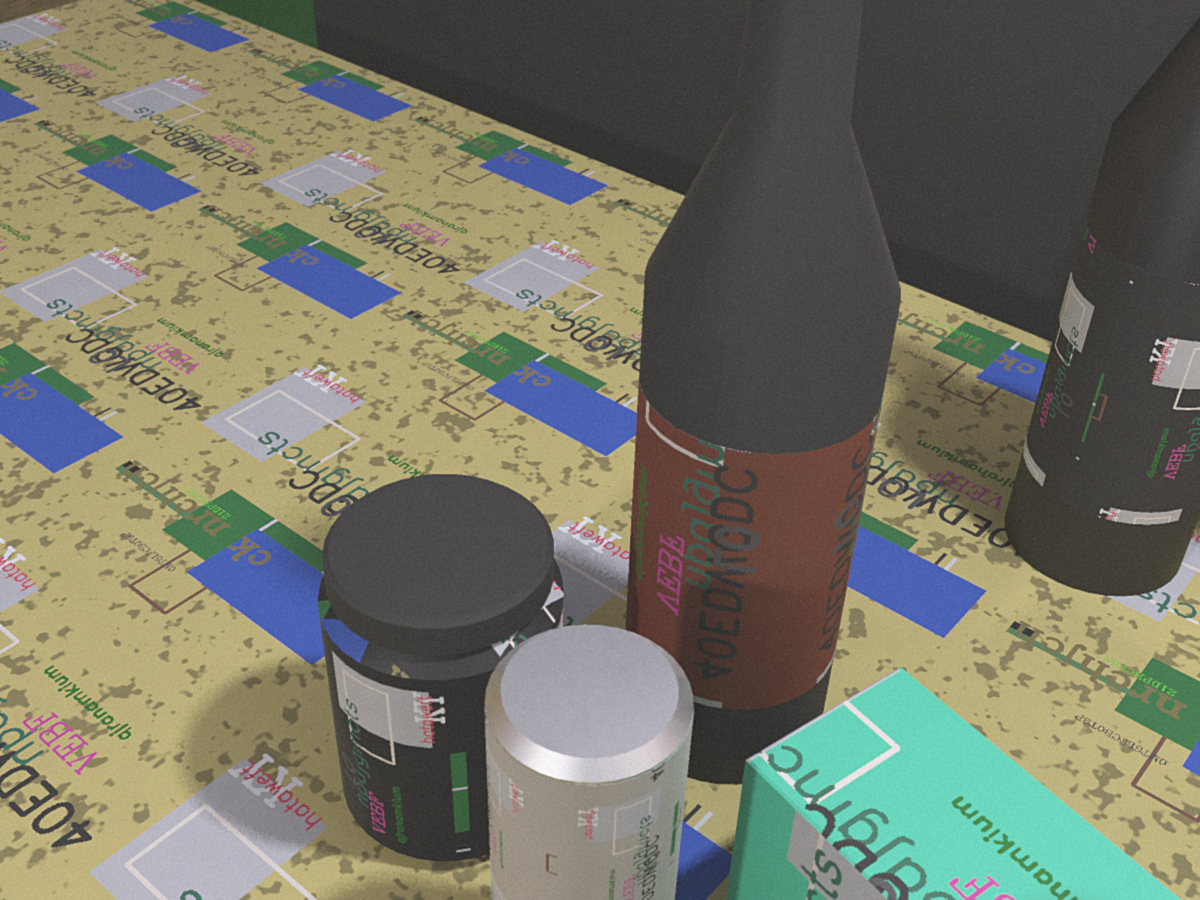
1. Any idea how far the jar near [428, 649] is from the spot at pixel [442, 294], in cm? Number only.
38.4
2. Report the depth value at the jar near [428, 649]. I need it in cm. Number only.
39.5
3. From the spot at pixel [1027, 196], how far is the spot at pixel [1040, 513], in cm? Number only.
39.2
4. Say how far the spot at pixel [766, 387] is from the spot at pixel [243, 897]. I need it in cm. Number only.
24.0
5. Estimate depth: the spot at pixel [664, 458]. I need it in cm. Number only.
41.6
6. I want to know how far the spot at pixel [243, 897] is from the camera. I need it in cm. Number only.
44.6
